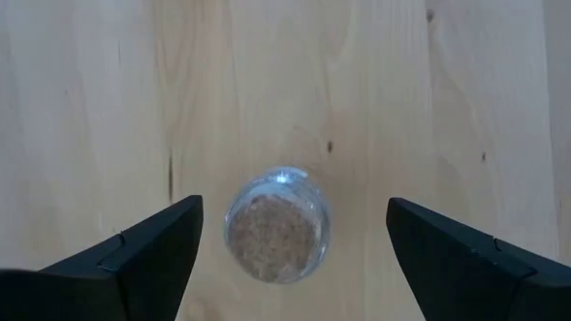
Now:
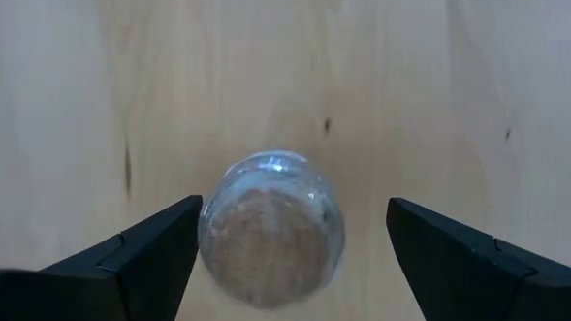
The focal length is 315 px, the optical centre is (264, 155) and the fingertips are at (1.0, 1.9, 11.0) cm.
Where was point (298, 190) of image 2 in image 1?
[295, 197]
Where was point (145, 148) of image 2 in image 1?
[186, 162]
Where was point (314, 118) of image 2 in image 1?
[319, 141]
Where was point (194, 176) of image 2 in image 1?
[223, 183]
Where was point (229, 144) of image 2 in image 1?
[251, 160]
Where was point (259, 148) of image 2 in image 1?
[274, 164]
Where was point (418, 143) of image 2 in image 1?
[406, 162]
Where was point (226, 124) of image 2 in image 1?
[249, 144]
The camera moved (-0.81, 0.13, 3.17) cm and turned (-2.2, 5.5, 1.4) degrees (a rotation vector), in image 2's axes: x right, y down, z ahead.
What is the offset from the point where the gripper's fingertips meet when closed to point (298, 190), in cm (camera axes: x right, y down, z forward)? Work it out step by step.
In image 1: (295, 197)
Lens distortion: small
With the camera's turn undone = (295, 197) rotated by (2.2, -5.5, -1.4) degrees = (265, 184)
Disparity in x = 265 - 298 = -33 px
Pixels from centre = 265 - 264 = 1 px
Depth = (focal length * move right - pixels from centre * move ahead) / disparity = (315 * (-0.81) - 1 * 3.17) / (-33) = (-255.15 - 3.17) / (-33) = -258.32 / (-33) = 7.8 cm
Right of the camera = (x - centre x) * depth / focal length = (298 - 264) * 7.8 / 315 = 0.8 cm
Down from the camera = (y - centre y) * depth / focal length = (190 - 155) * 7.8 / 315 = 0.9 cm
From the fingertips = (right, down, depth) - fingertips = (0.8, 0.9, 7.8) - (1.0, 1.9, 11.0) = (-0.2, -1.0, -3.2) cm
Between the fingers? no
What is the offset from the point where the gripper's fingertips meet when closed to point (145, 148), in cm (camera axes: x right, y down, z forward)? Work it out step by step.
In image 1: (186, 162)
Lens distortion: small
With the camera's turn undone = (186, 162) rotated by (2.2, -5.5, -1.4) degrees = (153, 152)
Disparity in x = 153 - 145 = 8 px, too small to triangulate
Depth ~ 13.7 cm
Right of the camera = (x - centre x) * depth / focal length = (145 - 264) * 13.7 / 315 = -5.2 cm
Down from the camera = (y - centre y) * depth / focal length = (148 - 155) * 13.7 / 315 = -0.3 cm
From the fingertips = (right, down, depth) - fingertips = (-5.2, -0.3, 13.7) - (1.0, 1.9, 11.0) = (-6.2, -2.2, 2.7) cm
Between the fingers? no
